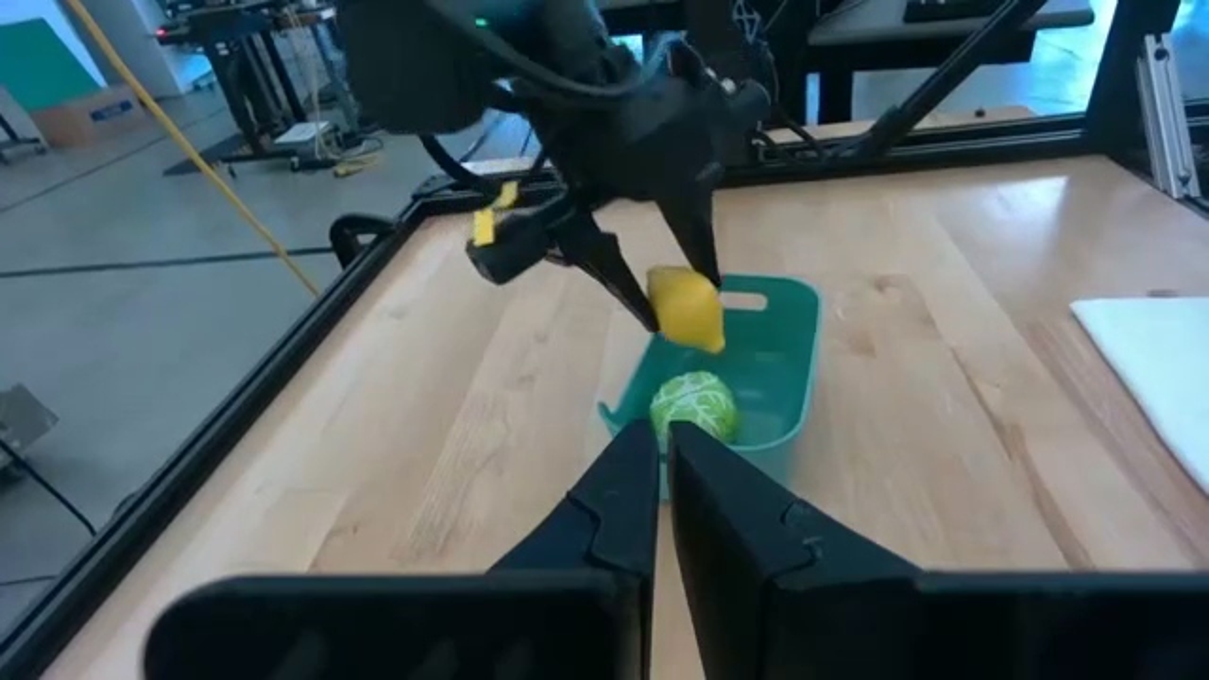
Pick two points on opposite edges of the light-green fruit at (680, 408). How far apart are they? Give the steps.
True size ≈ 4.6 cm
Opposite edges: (650, 408), (735, 408)
Size in the image = 735 - 650 = 85 px
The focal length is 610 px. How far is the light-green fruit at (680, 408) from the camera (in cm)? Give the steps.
Depth = focal length × true size / size in the image = 610 × 4.6 / 85 = 33.0 cm
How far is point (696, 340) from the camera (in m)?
0.364
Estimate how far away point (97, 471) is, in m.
1.728
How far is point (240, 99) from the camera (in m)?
3.826
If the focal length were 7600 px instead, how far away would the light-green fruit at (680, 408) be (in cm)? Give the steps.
Depth = focal length × true size / size in the image = 7600 × 4.6 / 85 = 411.3 cm
